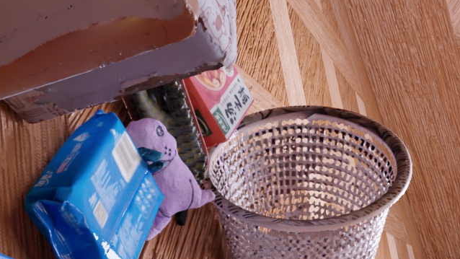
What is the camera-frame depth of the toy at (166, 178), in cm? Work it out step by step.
Edges: (130, 122), (187, 210)
True size parallel to the image plane ≈ 9.8 cm
Size in pixels = √((187 − 130)² + (210 − 122)²) = 105 px
Focal length ≈ 660 px
Distance = focal length × true size / size in pixels = 660 × 9.8 / 105 = 61.6 cm
